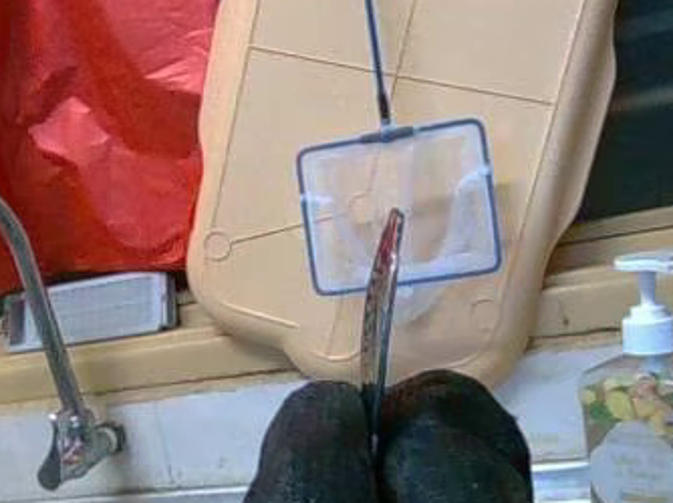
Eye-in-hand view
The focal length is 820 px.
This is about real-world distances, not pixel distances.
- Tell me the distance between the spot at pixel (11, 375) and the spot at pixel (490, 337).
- 0.422 meters.
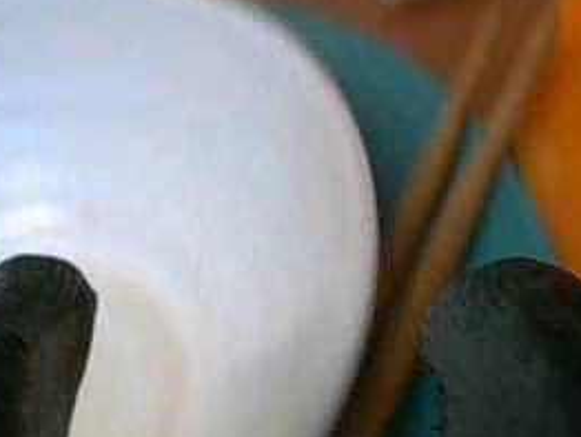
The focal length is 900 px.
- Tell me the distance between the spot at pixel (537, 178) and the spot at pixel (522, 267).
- 0.115 meters.
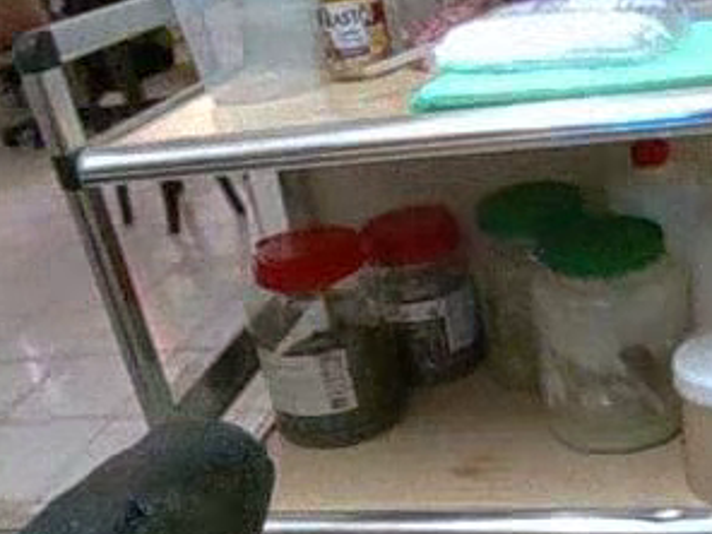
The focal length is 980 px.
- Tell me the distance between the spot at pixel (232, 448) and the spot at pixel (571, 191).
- 0.922 meters.
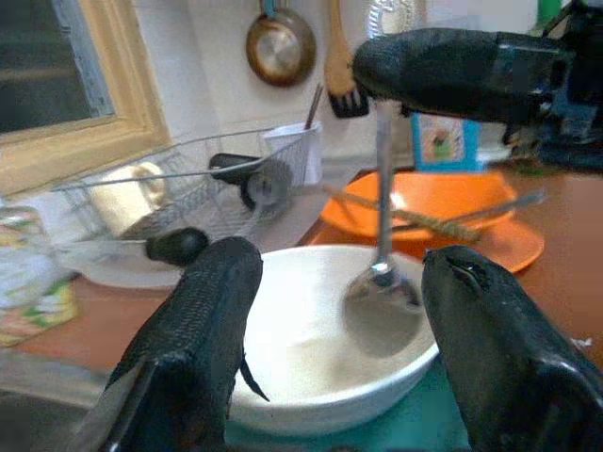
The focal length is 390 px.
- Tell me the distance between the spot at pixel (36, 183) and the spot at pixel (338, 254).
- 0.443 meters.
